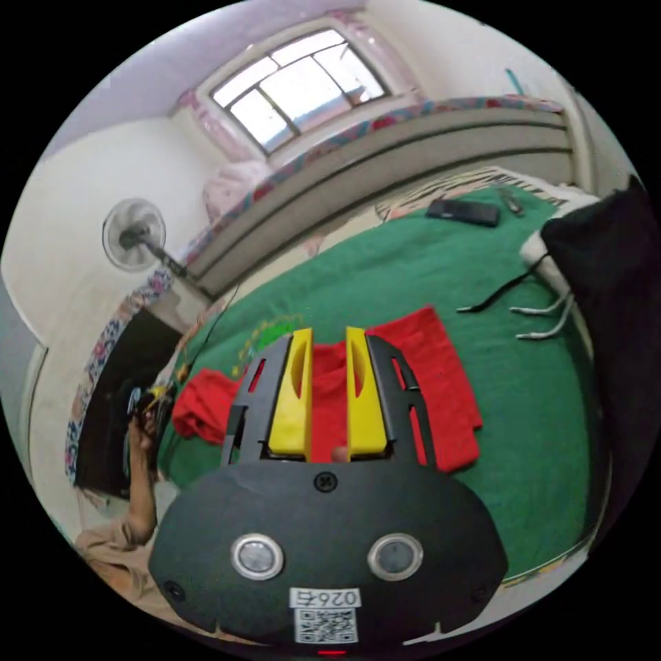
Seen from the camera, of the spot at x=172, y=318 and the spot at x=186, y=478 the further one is the spot at x=172, y=318.
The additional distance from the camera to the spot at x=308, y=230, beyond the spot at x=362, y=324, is 34.6 inches.
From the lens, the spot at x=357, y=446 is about 2.4 inches away.
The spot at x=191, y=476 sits 15.1 inches from the camera.
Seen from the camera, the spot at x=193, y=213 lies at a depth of 71.9 inches.
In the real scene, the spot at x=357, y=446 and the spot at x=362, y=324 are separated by 13.0 inches, point to point.
